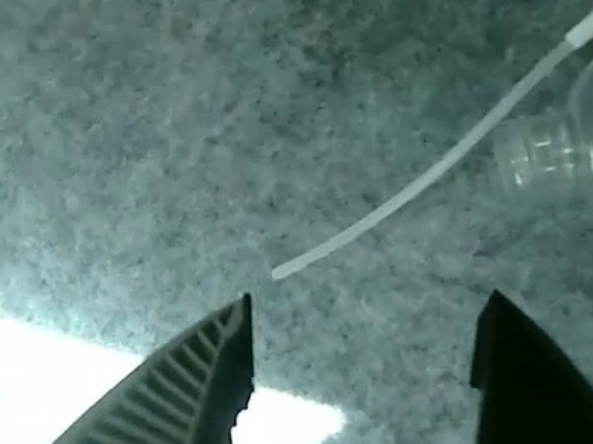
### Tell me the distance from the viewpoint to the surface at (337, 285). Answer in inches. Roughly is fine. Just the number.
8

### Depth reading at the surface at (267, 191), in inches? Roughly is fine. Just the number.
8

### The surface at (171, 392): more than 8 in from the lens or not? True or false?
false

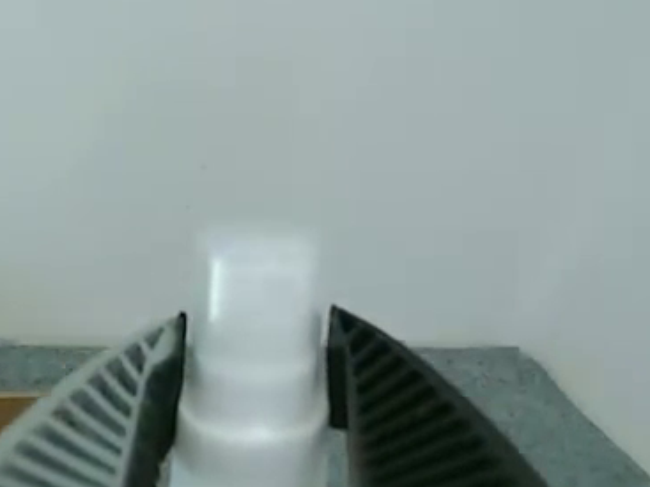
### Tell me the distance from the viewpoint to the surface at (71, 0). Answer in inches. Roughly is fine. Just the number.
17

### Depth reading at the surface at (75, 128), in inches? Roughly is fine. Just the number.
19

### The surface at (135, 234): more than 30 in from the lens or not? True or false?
false

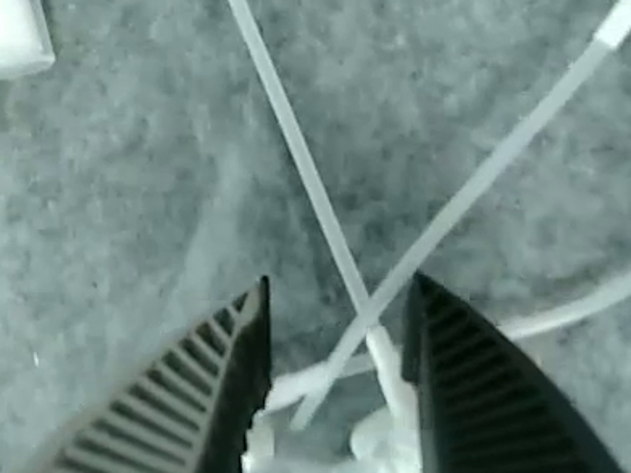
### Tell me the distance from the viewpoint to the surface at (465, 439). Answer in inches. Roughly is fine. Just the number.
4

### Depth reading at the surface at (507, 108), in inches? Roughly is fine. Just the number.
6

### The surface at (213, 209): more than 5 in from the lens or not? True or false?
true

